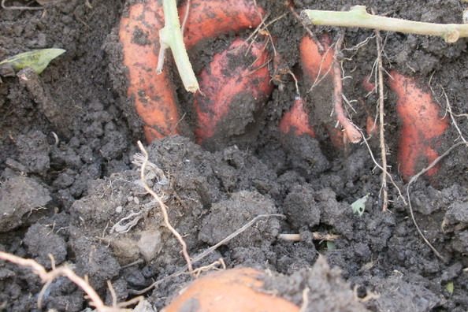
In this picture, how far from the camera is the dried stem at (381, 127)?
approximately 24.7 inches
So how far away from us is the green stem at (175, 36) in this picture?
approximately 22.9 inches
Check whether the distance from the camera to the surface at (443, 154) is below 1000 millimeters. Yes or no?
yes
